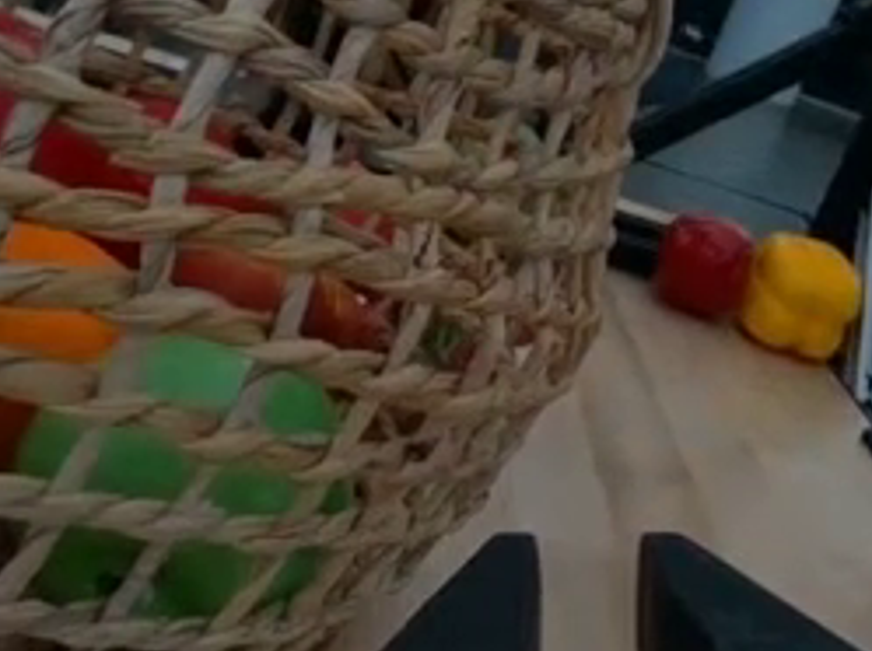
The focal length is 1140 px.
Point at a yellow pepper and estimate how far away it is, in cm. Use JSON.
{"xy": [807, 285], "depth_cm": 69.1}
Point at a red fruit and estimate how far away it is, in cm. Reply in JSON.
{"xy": [705, 264], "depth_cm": 69.9}
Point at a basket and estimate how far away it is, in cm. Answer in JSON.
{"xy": [5, 106], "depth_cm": 18.9}
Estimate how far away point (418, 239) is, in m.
0.231
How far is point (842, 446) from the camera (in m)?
0.601
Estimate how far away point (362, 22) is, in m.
0.219
